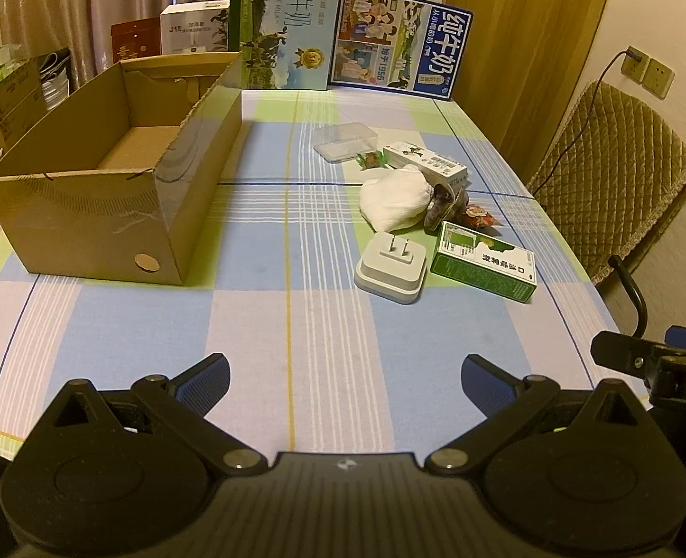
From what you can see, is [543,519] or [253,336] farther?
[253,336]

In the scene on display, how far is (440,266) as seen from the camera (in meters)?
0.359

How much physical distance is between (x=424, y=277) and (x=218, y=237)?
0.730 feet

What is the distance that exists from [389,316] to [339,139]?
0.323 metres

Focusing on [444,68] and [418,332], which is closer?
[418,332]

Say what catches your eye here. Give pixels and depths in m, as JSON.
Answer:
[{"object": "cardboard box", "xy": [114, 192], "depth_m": 0.208}, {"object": "checked worktop", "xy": [260, 330], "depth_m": 0.296}]

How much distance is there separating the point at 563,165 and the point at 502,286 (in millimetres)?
744

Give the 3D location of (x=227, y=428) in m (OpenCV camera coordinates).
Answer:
(-0.087, 0.113, 0.238)

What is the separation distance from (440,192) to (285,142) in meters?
0.250

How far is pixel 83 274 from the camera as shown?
11.30 inches

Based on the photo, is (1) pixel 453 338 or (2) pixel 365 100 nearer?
(1) pixel 453 338

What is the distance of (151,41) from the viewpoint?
0.478 m

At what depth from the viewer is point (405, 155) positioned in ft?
1.475

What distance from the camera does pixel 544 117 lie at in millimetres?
939

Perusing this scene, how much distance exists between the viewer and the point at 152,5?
0.977 metres

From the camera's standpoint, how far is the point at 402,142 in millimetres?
473

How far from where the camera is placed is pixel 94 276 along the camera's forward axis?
292 millimetres

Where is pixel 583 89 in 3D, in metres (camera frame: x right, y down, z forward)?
(0.685, -0.532, 0.718)
